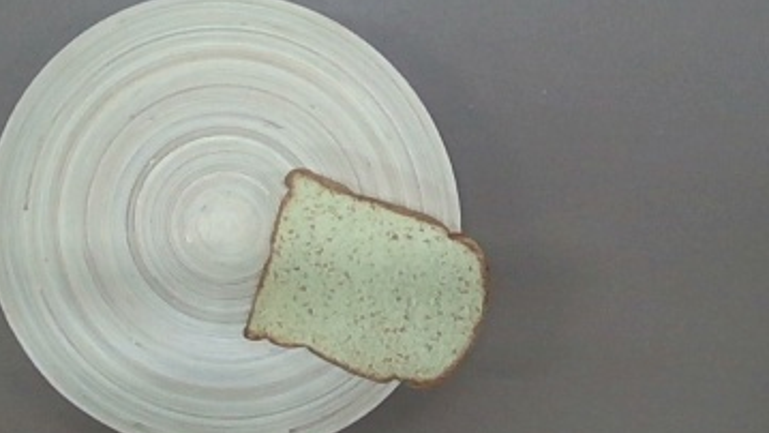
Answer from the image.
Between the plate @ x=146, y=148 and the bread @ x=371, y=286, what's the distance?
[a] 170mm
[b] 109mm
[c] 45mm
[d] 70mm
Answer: a
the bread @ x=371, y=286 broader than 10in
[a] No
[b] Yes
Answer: a
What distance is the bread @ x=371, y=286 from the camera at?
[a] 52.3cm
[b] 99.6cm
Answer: a
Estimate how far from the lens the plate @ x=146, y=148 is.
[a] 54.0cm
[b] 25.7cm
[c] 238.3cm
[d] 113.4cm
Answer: a
